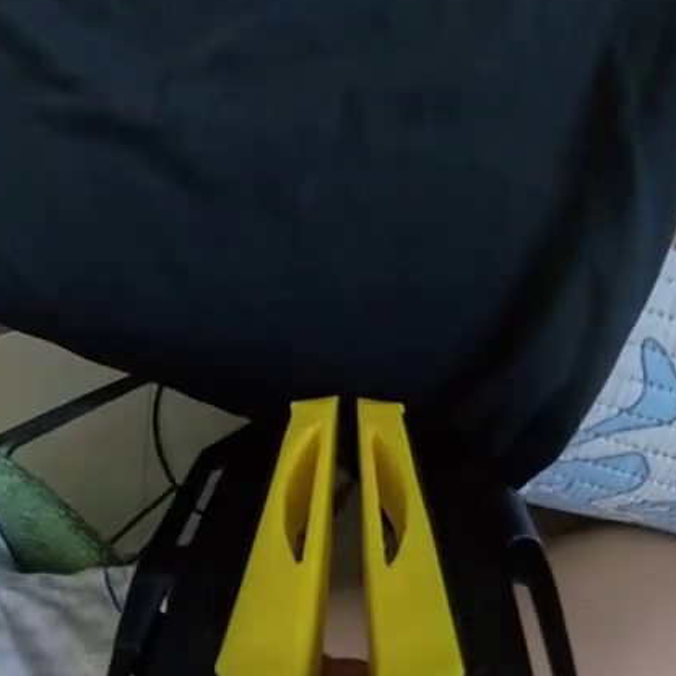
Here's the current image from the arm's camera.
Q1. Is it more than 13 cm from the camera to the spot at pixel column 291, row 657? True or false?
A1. False.

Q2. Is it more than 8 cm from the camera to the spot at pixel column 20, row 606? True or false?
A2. True.

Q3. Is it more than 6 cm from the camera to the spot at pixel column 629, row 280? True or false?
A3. True.

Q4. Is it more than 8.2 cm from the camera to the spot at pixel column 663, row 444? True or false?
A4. True.

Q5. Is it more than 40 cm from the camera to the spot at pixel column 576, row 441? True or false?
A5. False.

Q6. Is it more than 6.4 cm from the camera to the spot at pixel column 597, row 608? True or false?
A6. True.

